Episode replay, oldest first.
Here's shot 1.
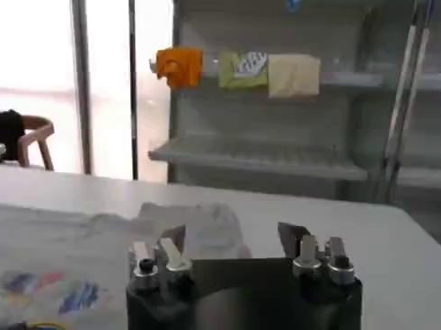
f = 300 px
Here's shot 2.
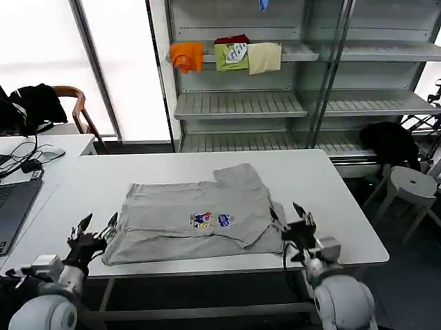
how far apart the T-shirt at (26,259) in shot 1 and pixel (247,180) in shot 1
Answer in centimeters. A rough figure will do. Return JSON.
{"estimate_cm": 126}

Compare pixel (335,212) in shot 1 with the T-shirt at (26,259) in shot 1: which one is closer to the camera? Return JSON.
{"estimate": "T-shirt at (26,259) in shot 1"}

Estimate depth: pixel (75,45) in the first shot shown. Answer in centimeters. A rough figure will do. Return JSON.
{"estimate_cm": 186}

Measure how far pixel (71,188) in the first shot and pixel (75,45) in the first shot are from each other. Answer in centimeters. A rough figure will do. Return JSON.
{"estimate_cm": 154}

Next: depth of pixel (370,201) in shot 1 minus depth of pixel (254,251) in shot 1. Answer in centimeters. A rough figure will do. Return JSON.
{"estimate_cm": 65}

